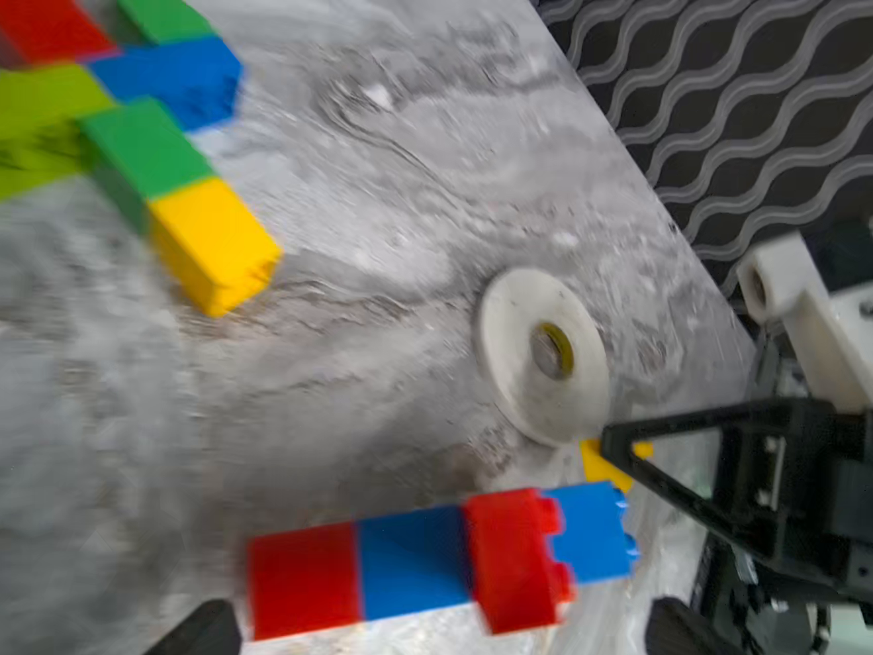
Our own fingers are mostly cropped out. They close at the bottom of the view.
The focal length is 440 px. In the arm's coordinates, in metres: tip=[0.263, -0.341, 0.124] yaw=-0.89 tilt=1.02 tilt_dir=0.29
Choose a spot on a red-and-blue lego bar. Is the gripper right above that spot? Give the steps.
Red-and-blue lego bar: pixel (506, 550)
Going straight down, the gripper lands at: (333, 617)
Error right in the image ≈ 0.020 m
Error up in the image ≈ 0.016 m
Image right, in the arm's axes = (cos(yaw), sin(yaw)) = (cos(-0.89), sin(-0.89)) = (0.629, -0.777)
Image up, in the arm's axes = (-sin(yaw), cos(yaw)) = (0.777, 0.629)
Move = error right * image right + error up * image up = 0.020 * (0.629, -0.777) + 0.016 * (0.777, 0.629) = (0.025, -0.005) m
Target = tip + move = (0.263, -0.341) + (0.025, -0.005) = (0.288, -0.346) m
Distance to move = sqrt(0.025^2 + (-0.005)^2) = 0.025 m
Lined up (within 0.02 m)? 0.025 >= 0.02, so no
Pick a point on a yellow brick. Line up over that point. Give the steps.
Yellow brick: pixel (215, 246)
Going straight down, the gripper lands at: (333, 617)
Error right in the image ≈ -0.061 m
Error up in the image ≈ 0.125 m
Image right, in the arm's axes = (cos(yaw), sin(yaw)) = (cos(-0.89), sin(-0.89)) = (0.629, -0.777)
Image up, in the arm's axes = (-sin(yaw), cos(yaw)) = (0.777, 0.629)
Move = error right * image right + error up * image up = -0.061 * (0.629, -0.777) + 0.125 * (0.777, 0.629) = (0.059, 0.126) m
Target = tip + move = (0.263, -0.341) + (0.059, 0.126) = (0.322, -0.215) m
Distance to move = sqrt(0.059^2 + 0.126^2) = 0.139 m
Lined up to begin with (within 0.02 m)? 0.139 >= 0.02, so no
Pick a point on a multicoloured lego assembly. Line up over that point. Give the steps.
Multicoloured lego assembly: pixel (96, 108)
Going straight down, the gripper lands at: (333, 617)
Error right in the image ≈ -0.110 m
Error up in the image ≈ 0.164 m
Image right, in the arm's axes = (cos(yaw), sin(yaw)) = (cos(-0.89), sin(-0.89)) = (0.629, -0.777)
Image up, in the arm's axes = (-sin(yaw), cos(yaw)) = (0.777, 0.629)
Move = error right * image right + error up * image up = -0.110 * (0.629, -0.777) + 0.164 * (0.777, 0.629) = (0.058, 0.189) m
Target = tip + move = (0.263, -0.341) + (0.058, 0.189) = (0.321, -0.152) m
Distance to move = sqrt(0.058^2 + 0.189^2) = 0.198 m
Lined up to begin with (within 0.02 m)? 0.198 >= 0.02, so no
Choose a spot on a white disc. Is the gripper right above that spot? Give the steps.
White disc: pixel (555, 404)
Going straight down, the gripper lands at: (333, 617)
Error right in the image ≈ 0.147 m
Error up in the image ≈ 0.114 m
Image right, in the arm's axes = (cos(yaw), sin(yaw)) = (cos(-0.89), sin(-0.89)) = (0.629, -0.777)
Image up, in the arm's axes = (-sin(yaw), cos(yaw)) = (0.777, 0.629)
Move = error right * image right + error up * image up = 0.147 * (0.629, -0.777) + 0.114 * (0.777, 0.629) = (0.181, -0.043) m
Target = tip + move = (0.263, -0.341) + (0.181, -0.043) = (0.444, -0.384) m
Distance to move = sqrt(0.181^2 + (-0.043)^2) = 0.186 m
Lined up (within 0.02 m)? 0.186 >= 0.02, so no
